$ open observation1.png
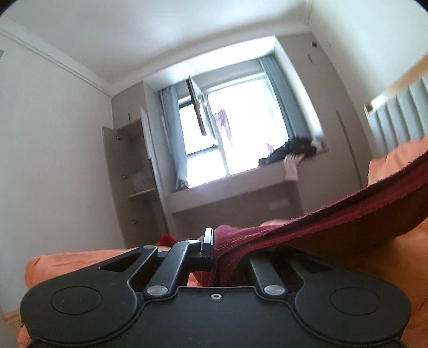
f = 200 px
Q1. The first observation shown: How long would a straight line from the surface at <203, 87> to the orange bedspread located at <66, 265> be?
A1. 277 centimeters

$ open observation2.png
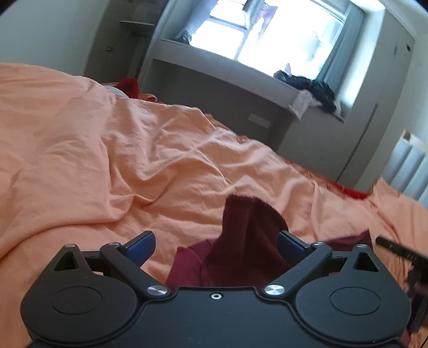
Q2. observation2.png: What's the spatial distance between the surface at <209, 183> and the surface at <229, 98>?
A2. 192 centimeters

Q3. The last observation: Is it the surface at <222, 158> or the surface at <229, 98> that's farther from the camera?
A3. the surface at <229, 98>

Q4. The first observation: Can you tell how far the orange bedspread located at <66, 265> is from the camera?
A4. 58 centimeters

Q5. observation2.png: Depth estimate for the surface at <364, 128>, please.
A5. 154 centimeters

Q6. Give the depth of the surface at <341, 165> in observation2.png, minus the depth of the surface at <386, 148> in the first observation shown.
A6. 60 centimeters

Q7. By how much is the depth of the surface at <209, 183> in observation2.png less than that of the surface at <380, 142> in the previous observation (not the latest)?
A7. 83 centimeters

